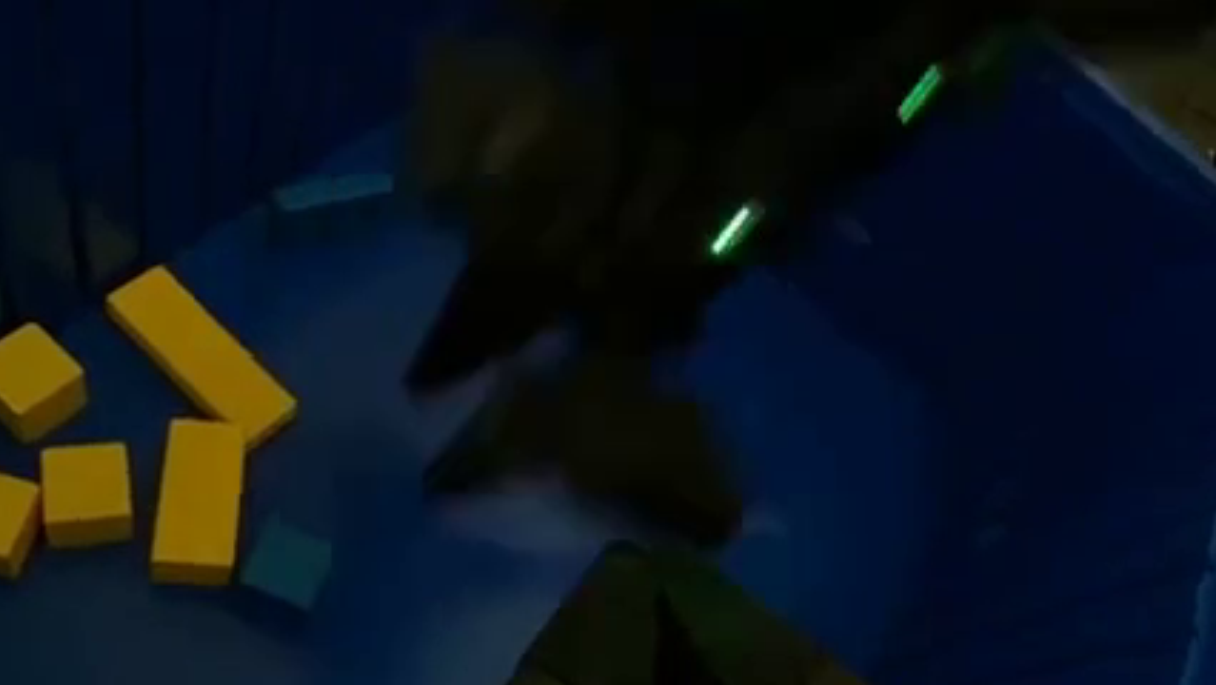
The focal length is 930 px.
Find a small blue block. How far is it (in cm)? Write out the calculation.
Pixel: (289, 555)
Edge pixels: (253, 548), (322, 582)
Span in the image = sqrt((322 - 253)^2 + (582 - 548)^2) = 77 px
Real span: about 3.0 cm
Depth = focal length * real span / span in the image = 930 * 3.0 / 77 = 36.2 cm
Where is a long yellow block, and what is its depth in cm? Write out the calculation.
Pixel: (201, 475)
Edge pixels: (190, 583), (207, 424)
Span in the image = sqrt((207 - 190)^2 + (583 - 424)^2) = 160 px
Real span: about 6.2 cm
Depth = focal length * real span / span in the image = 930 * 6.2 / 160 = 36.0 cm
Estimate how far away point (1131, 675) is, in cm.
28.2
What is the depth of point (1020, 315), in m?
0.472
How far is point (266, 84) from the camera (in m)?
0.383
